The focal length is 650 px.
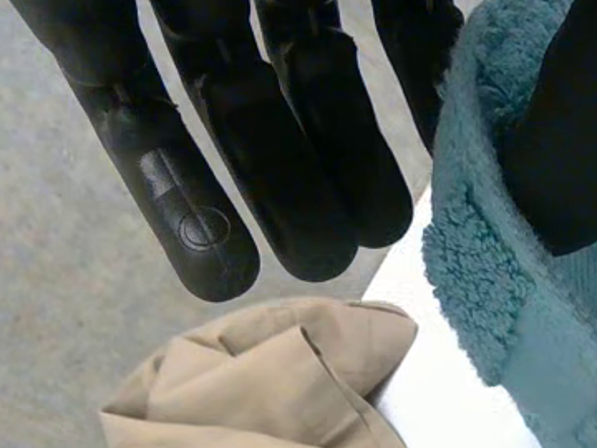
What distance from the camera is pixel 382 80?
2.170 ft

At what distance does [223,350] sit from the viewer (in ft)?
1.604

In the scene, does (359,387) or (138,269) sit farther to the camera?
(138,269)

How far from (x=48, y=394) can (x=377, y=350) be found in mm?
315

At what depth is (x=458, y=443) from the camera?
1.174ft

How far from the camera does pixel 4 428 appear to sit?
0.606 metres

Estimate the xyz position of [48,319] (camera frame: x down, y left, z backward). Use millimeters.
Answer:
(87, 221, -610)

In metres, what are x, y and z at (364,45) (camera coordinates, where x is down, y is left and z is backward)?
(-0.175, -0.066, -0.658)

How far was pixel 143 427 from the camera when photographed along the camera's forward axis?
0.420 meters

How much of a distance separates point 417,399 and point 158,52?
38.9 centimetres

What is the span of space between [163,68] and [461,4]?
1.001ft

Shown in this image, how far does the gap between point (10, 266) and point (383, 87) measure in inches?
15.06

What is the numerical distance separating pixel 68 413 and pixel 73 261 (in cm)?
14.1

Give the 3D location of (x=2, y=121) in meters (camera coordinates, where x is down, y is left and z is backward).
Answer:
(-0.084, 0.247, -0.597)

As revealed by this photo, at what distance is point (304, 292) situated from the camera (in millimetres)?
654

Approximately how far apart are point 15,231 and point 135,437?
264mm

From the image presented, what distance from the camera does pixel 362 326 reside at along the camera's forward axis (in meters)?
0.497

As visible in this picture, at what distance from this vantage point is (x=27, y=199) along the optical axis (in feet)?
1.978

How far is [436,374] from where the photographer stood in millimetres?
426
